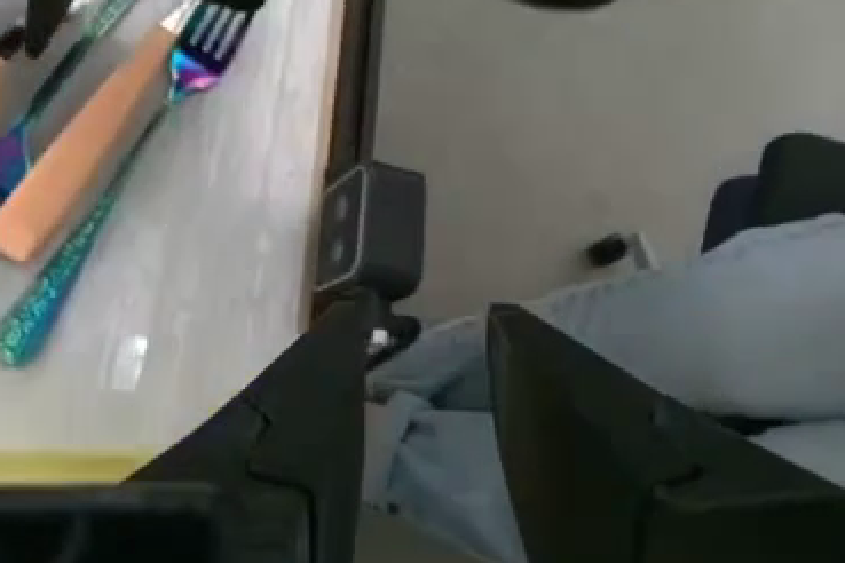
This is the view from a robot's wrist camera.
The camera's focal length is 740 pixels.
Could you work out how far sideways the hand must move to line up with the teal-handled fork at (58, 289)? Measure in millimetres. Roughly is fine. left by 119
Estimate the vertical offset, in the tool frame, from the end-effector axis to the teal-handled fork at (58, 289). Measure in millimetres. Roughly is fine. down by 64
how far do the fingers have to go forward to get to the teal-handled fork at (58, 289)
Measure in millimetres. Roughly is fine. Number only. 141
